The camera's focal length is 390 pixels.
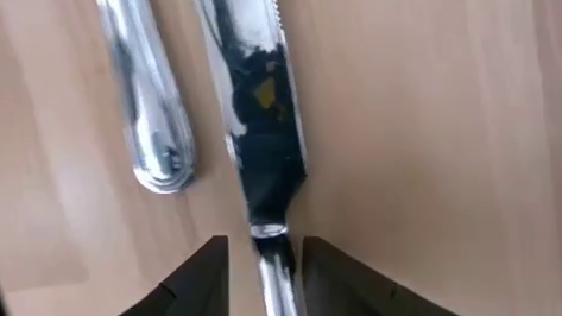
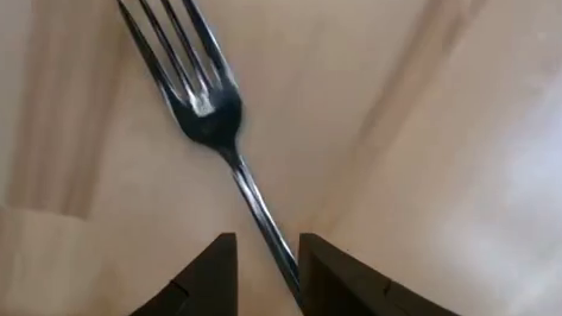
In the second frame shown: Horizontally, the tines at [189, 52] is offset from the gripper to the left.
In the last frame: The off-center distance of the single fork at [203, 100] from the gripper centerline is 19 mm to the left.
